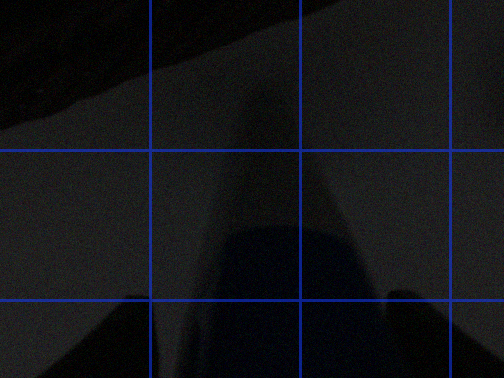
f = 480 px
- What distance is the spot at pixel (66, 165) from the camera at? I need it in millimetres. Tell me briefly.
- Its depth is about 214 mm.
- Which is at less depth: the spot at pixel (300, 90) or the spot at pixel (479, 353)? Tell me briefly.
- Closer: the spot at pixel (479, 353)
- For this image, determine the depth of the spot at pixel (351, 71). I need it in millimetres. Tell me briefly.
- 194 mm, roughly.
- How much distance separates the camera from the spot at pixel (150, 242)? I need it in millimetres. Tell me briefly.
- I'd say 229 mm.
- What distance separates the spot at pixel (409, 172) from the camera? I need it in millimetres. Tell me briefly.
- Maybe 211 mm.
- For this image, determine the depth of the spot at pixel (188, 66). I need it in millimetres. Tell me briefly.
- Roughly 195 mm from the viewpoint.
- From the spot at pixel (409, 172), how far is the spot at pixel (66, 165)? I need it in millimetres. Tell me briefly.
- ~151 mm
